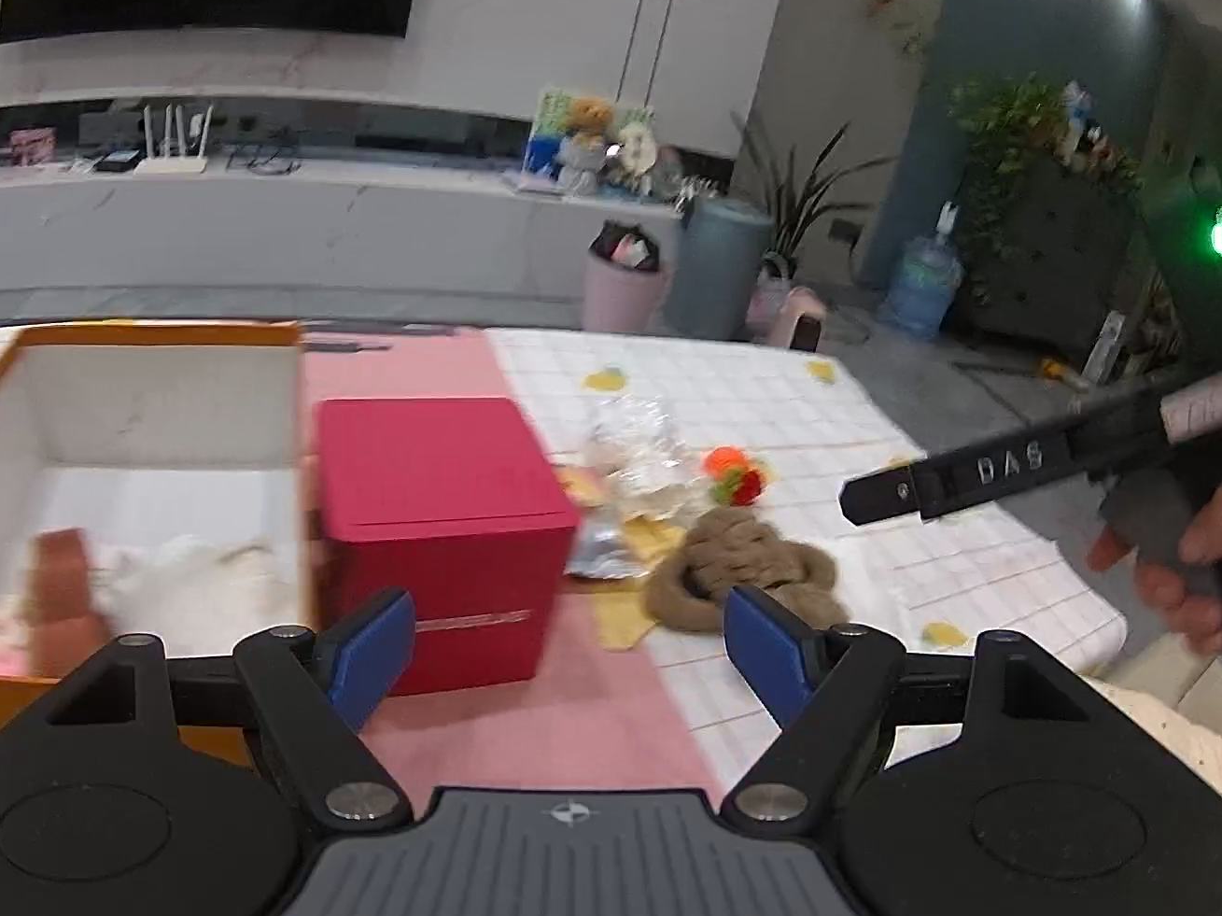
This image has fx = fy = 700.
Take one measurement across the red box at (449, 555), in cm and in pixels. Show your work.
True size ≈ 15.6 cm
Edges: (444, 399), (455, 688)
Size in the image = √((455 - 444)² + (688 - 399)²) = 289 px
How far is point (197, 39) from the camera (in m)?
1.457
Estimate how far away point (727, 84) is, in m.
2.018
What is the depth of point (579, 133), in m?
1.888
